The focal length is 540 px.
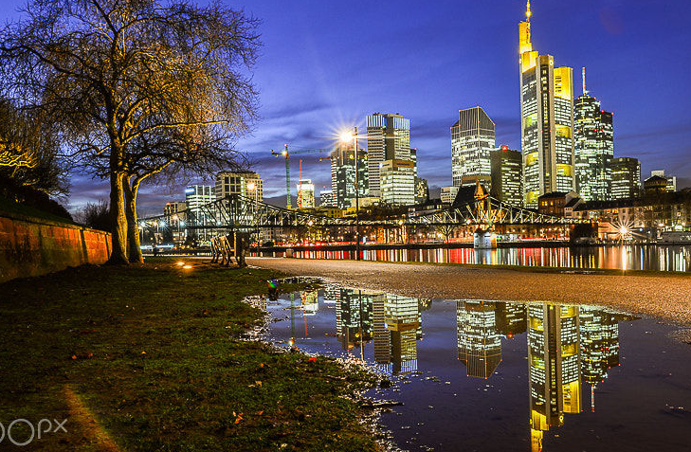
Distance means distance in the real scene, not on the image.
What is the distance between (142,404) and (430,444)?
2.36m

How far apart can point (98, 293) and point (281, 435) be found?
9805 millimetres

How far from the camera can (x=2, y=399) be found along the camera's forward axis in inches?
181

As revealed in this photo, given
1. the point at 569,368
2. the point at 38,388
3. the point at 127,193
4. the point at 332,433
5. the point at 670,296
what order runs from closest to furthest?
the point at 332,433, the point at 38,388, the point at 569,368, the point at 670,296, the point at 127,193

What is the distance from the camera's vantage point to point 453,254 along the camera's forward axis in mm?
76491

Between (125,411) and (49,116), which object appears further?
(49,116)

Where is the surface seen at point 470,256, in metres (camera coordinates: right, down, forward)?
(16.37, 3.95, 69.31)

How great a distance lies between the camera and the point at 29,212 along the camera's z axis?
1634 cm

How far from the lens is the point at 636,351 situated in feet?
22.5

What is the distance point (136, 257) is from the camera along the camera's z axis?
83.6 ft

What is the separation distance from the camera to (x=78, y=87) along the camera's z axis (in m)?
21.0

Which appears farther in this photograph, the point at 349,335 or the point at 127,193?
the point at 127,193

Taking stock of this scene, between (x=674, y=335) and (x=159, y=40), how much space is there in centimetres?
1977

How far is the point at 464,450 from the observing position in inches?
155

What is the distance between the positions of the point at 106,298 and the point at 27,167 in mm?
16439

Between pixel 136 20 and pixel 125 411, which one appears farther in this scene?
pixel 136 20

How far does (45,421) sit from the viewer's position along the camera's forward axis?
4.23 meters

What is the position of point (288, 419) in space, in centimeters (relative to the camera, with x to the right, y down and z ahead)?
(-44, 153, 442)

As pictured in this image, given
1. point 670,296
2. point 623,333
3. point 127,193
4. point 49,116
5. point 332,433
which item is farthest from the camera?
point 127,193

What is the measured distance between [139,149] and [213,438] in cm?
2096

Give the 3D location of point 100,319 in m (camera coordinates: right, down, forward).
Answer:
(-3.79, 1.45, 8.87)

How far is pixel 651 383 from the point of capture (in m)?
5.39

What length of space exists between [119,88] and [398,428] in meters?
20.8
